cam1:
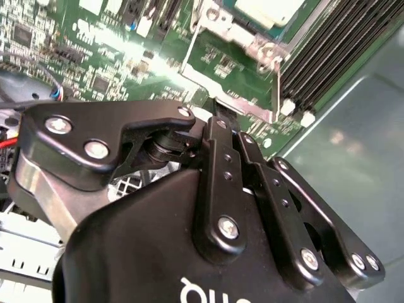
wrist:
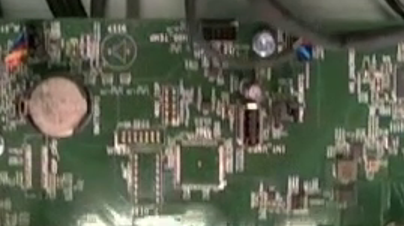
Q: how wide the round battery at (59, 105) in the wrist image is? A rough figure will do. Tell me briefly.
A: Somewhere near 2 centimeters.
